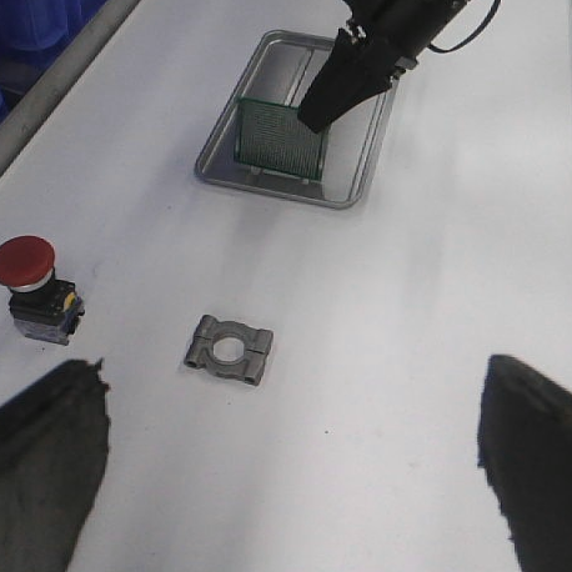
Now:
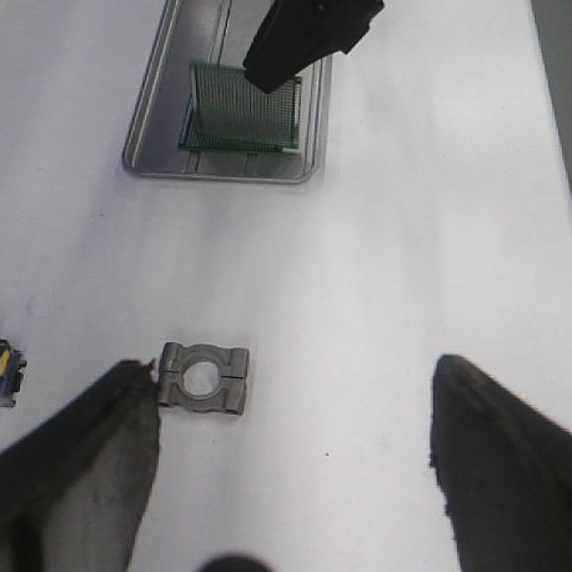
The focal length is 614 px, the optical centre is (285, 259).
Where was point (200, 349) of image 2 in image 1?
[231, 325]
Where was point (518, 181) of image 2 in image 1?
[542, 235]
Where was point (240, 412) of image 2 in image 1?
[256, 383]
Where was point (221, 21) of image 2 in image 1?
[299, 72]
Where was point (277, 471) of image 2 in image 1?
[281, 438]
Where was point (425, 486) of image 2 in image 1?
[411, 474]
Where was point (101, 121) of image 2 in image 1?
[183, 135]
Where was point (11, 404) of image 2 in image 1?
[65, 342]
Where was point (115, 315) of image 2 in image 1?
[165, 288]
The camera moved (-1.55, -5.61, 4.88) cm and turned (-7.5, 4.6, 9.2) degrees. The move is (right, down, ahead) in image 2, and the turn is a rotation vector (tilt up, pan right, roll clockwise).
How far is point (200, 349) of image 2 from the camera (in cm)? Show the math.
Same point in image 1: (231, 325)
Lens distortion: small
With the camera's turn undone = (231, 325) rotated by (7.5, -4.6, -9.2) degrees = (186, 257)
Shift in y = 257 - 349 = -92 px
Pixels from centre = 257 - 259 = -2 px
Depth = (focal length * move down - pixels from centre * move ahead) / shift = (614 * (-5.61) - (-2) * 4.88) / (-92) = (-3444.54 - (-9.76)) / (-92) = -3434.78 / (-92) = 37.3 cm
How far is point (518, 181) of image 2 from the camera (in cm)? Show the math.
Same point in image 1: (542, 235)
Lens distortion: small
With the camera's turn undone = (542, 235) rotated by (7.5, -4.6, -9.2) degrees = (477, 119)
Shift in y = 119 - 181 = -62 px
Pixels from centre = 119 - 259 = -140 px
Depth = (focal length * move down - pixels from centre * move ahead) / shift = (614 * (-5.61) - (-140) * 4.88) / (-62) = (-3444.54 - (-683.2)) / (-62) = -2761.34 / (-62) = 44.5 cm
